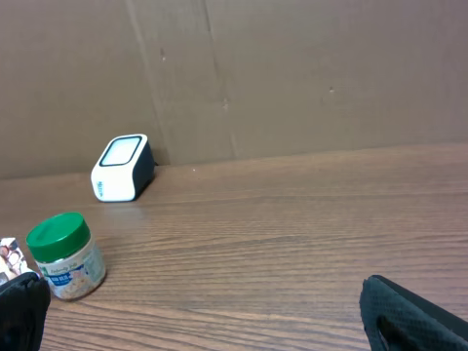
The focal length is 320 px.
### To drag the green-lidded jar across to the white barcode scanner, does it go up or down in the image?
up

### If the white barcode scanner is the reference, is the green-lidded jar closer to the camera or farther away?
closer

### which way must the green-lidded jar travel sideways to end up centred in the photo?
right

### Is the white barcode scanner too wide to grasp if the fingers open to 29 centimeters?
no

